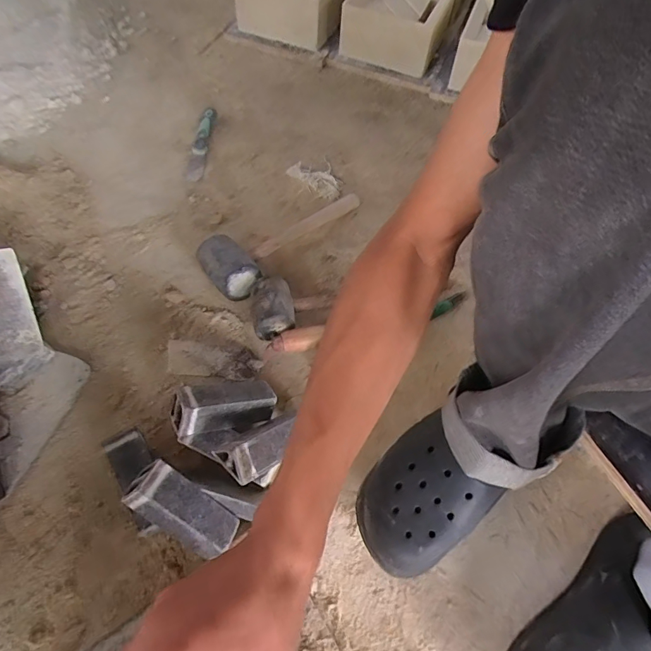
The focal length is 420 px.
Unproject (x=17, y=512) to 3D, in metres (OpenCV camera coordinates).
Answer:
(-0.353, 0.214, 0.477)

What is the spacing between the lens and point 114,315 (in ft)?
2.03

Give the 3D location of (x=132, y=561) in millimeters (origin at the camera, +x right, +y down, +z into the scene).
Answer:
(-215, 263, 464)

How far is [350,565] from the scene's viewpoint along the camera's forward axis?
0.47 m

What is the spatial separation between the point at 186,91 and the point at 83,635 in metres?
0.94

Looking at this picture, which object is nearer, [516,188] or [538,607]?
[516,188]

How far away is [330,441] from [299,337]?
294 mm

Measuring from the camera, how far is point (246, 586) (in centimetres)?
22.9

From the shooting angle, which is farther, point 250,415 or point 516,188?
point 250,415

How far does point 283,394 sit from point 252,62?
825 mm

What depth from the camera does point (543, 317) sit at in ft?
0.69

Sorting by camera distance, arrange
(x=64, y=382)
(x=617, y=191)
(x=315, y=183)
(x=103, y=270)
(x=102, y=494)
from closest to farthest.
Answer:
(x=617, y=191) < (x=102, y=494) < (x=64, y=382) < (x=103, y=270) < (x=315, y=183)

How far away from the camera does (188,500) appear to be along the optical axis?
1.429 feet

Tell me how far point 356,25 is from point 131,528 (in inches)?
42.62

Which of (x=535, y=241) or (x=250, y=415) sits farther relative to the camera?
(x=250, y=415)

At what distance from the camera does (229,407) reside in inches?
18.82

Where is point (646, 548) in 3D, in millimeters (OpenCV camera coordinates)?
(316, 219, 410)

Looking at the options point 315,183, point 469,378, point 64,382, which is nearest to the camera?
point 469,378

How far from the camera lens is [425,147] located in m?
0.85

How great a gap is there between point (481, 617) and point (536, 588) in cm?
6.8

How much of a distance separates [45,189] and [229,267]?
1.185 ft

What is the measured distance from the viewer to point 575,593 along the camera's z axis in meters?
0.41

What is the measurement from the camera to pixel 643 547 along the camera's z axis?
41.1 cm
